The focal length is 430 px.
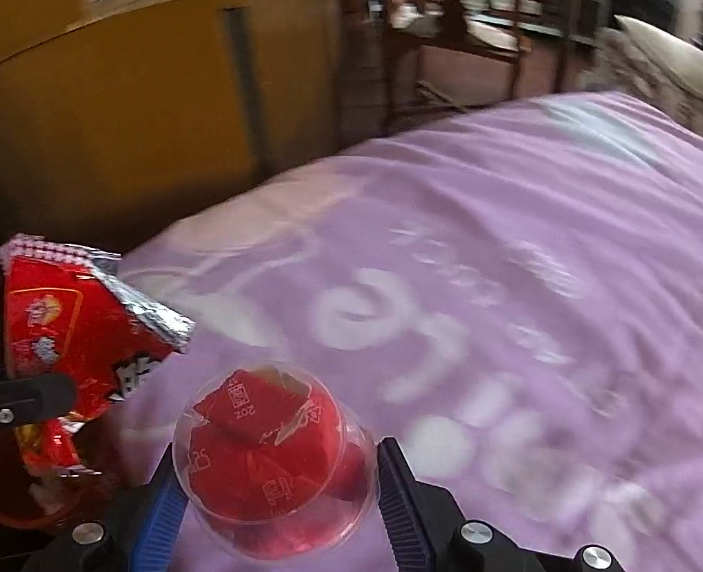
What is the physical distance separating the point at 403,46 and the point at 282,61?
2.925 ft

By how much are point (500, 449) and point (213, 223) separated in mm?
265

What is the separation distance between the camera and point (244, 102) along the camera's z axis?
36.5cm

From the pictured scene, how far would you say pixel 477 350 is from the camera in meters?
0.24

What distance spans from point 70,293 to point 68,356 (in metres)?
0.03

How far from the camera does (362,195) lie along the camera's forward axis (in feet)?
1.10

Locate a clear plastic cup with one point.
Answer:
(276, 461)

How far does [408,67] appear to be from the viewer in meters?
1.60

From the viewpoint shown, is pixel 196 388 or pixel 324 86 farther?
pixel 324 86

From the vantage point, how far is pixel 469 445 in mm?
200

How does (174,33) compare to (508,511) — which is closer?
(508,511)

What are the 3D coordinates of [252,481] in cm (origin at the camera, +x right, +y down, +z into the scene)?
(-2.0, 4.2, 8.2)

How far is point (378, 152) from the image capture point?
38.2 centimetres

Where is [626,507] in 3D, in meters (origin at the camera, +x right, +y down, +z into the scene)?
(0.155, 0.109, 0.171)

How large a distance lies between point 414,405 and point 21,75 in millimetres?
471

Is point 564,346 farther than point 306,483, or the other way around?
point 564,346

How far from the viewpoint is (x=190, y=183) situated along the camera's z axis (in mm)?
428

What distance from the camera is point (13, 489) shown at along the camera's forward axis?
39.0 centimetres
